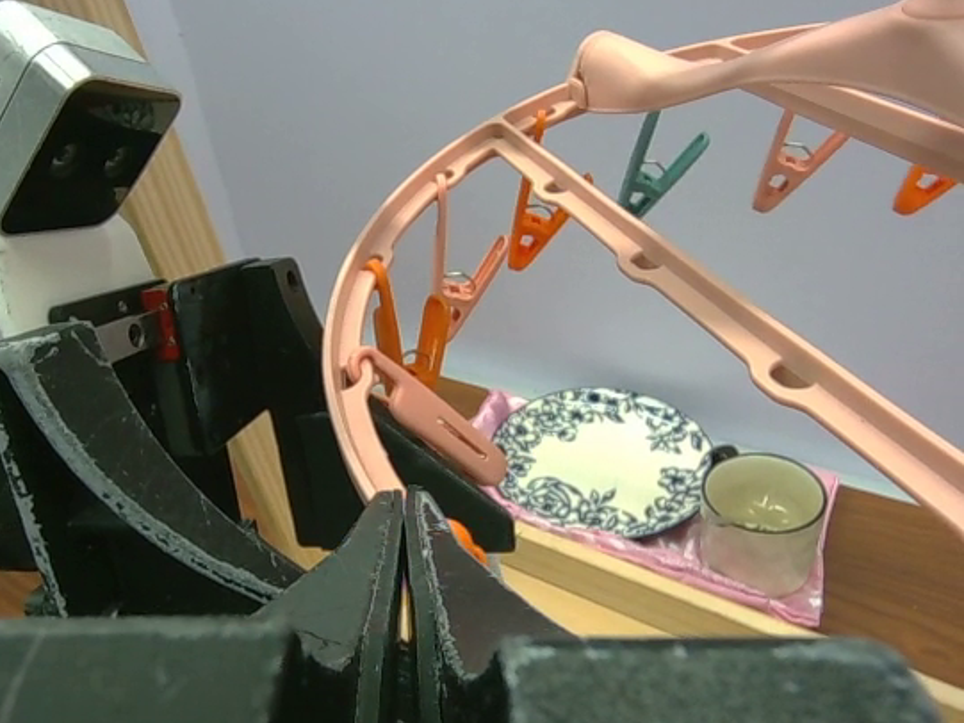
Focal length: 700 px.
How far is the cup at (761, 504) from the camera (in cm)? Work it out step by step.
True size ≈ 10.9 cm
Edge pixels: (746, 583), (772, 454)
Size in pixels = sqrt((772 - 746)^2 + (583 - 454)^2) = 132 px
Depth = focal length * true size / size in pixels = 700 * 10.9 / 132 = 57.8 cm
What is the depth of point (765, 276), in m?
0.625
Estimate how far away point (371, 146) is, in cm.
78.6
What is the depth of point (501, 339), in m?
0.839
